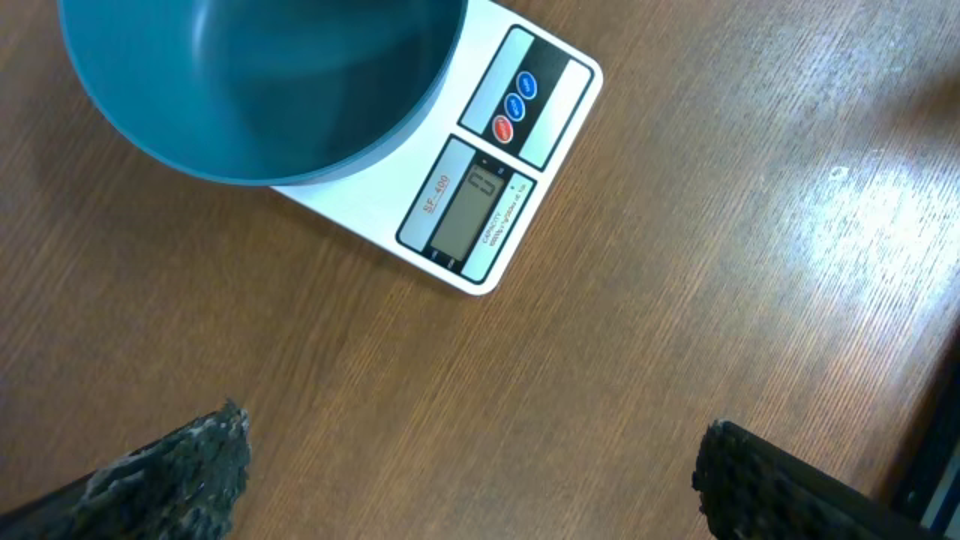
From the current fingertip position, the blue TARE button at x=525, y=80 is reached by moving 26 millimeters right, 48 millimeters up and 226 millimeters forward.
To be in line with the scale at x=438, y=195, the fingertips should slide 23 millimeters left.
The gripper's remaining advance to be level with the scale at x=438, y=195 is 191 millimeters.
